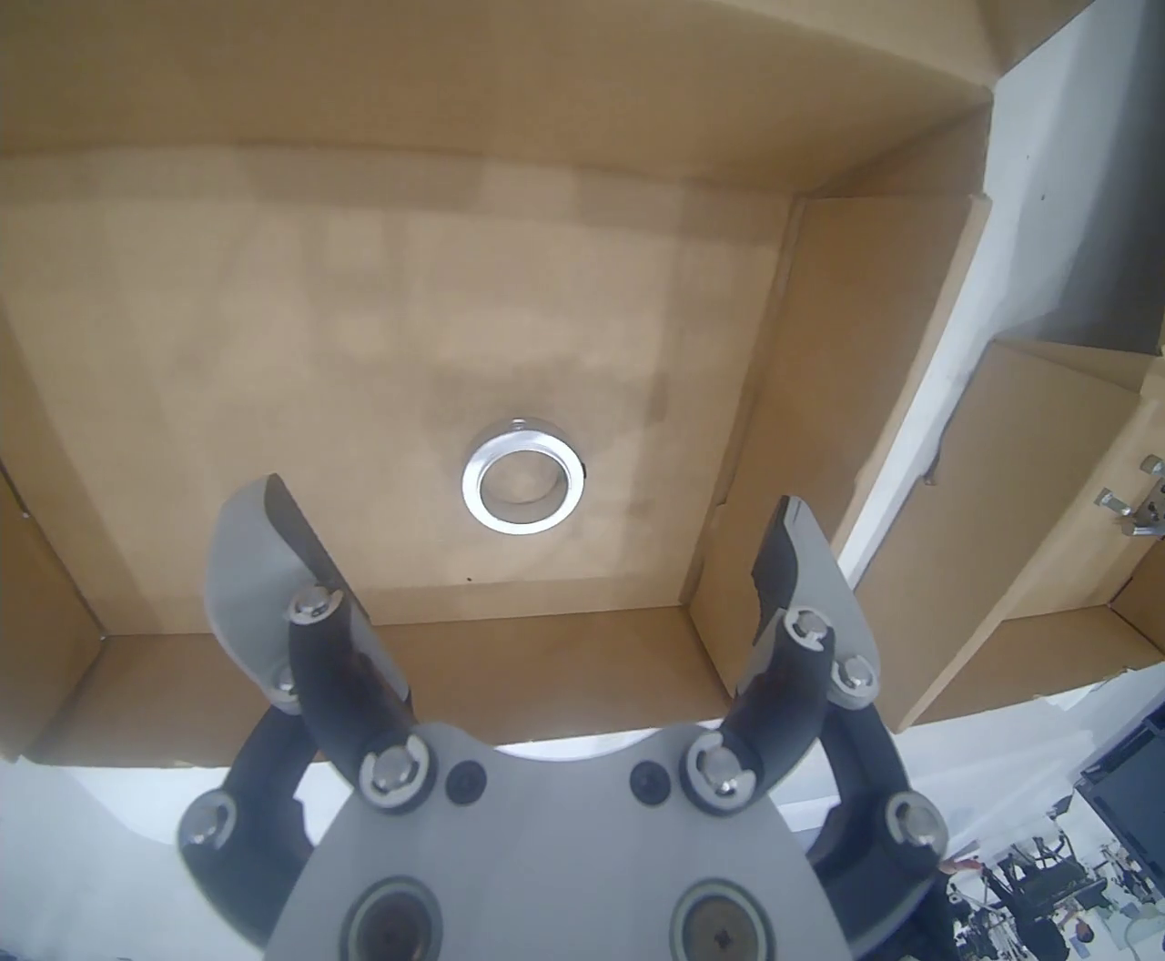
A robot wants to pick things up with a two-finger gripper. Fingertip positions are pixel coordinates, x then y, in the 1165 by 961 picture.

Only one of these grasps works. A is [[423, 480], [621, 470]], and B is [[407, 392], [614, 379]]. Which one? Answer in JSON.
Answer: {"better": "A", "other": "misses"}

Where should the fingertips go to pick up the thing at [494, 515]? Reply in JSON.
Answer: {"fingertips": [[439, 488], [607, 462]]}

